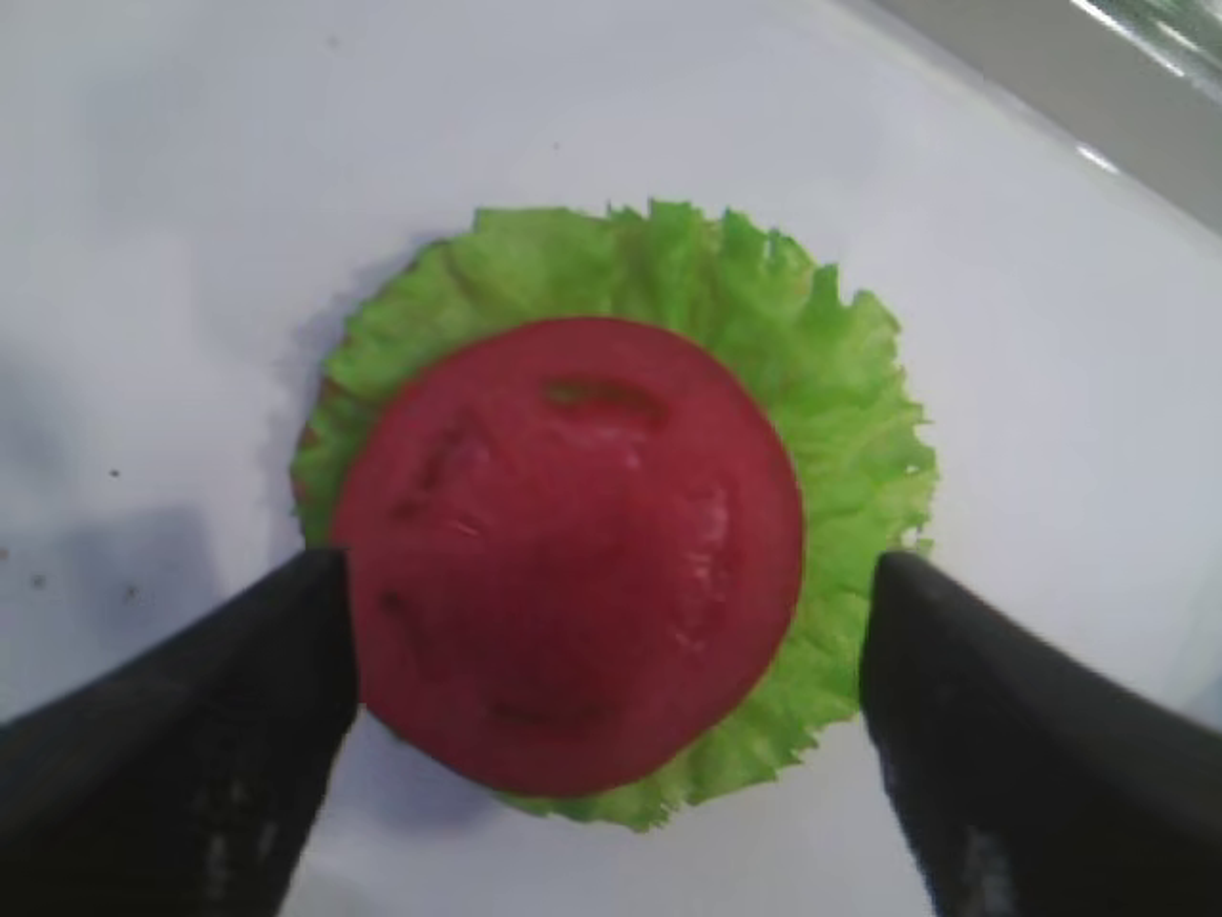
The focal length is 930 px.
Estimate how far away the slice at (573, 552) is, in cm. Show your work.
Actual size ≈ 7.8 cm
Edges: (529, 326), (618, 783)
Size in the image = √((618 − 529)² + (783 − 326)²) = 466 px
Depth = focal length × actual size ÷ size in the image = 930 × 7.8 ÷ 466 = 15.6 cm
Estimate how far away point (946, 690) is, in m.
0.097
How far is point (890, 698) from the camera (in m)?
0.112
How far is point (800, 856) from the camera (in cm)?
19.6
